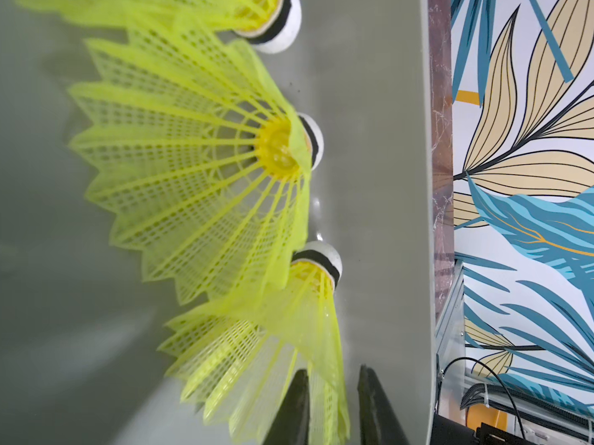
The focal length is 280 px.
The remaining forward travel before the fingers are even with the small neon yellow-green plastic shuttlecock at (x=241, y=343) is 2.1 cm.
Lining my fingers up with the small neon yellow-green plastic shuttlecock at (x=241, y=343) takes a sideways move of 3.9 cm to the left.
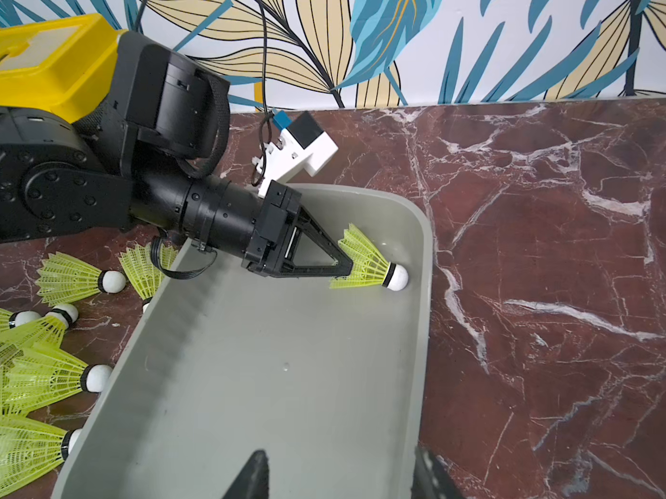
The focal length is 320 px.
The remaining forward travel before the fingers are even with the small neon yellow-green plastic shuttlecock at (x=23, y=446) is 13.4 cm.
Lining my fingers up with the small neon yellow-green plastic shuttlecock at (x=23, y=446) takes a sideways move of 28.8 cm to the left.
